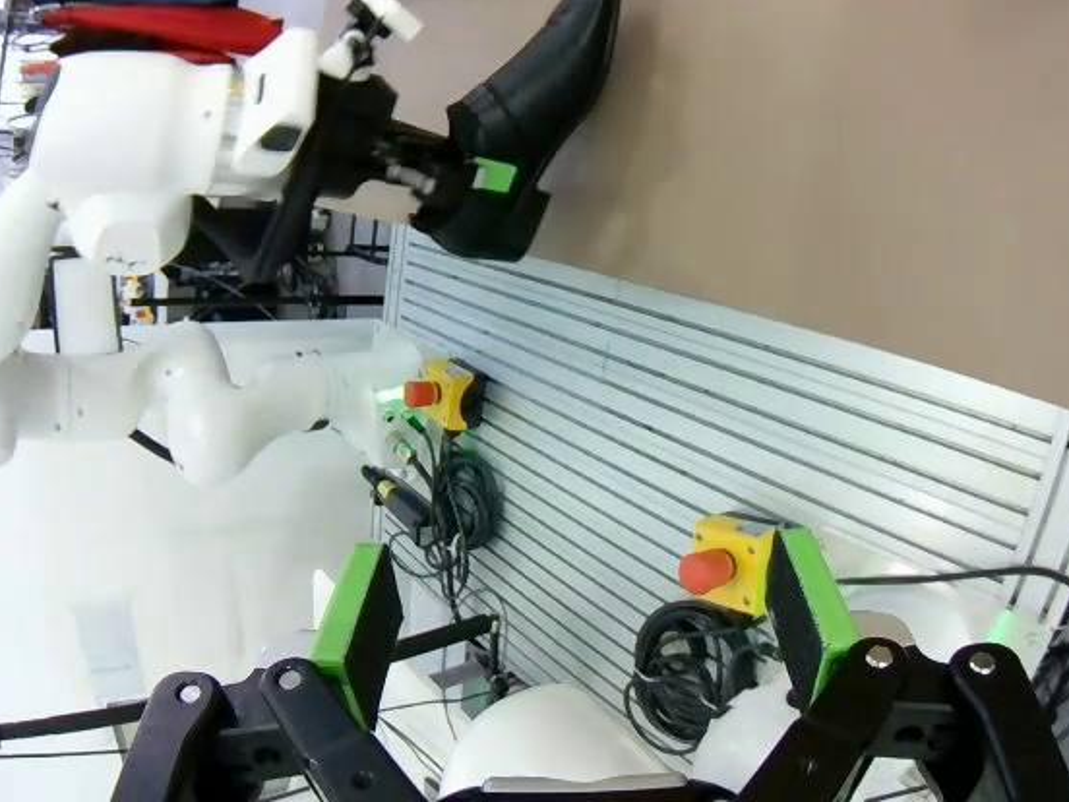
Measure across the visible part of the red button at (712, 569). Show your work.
Actual span ≈ 4.8 cm
Endpoints: (679, 578), (732, 565)
Apparent span = √((732 − 679)² + (578 − 565)²) = 55 px
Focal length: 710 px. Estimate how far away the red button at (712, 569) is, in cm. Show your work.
Depth = focal length × actual span ÷ apparent span = 710 × 4.8 ÷ 55 = 62.0 cm
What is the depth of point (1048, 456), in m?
0.449
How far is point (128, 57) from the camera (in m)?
0.357
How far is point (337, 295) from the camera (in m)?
2.882
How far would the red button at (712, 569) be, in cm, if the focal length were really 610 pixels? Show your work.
Depth = focal length × actual span ÷ apparent span = 610 × 4.8 ÷ 55 = 53.2 cm
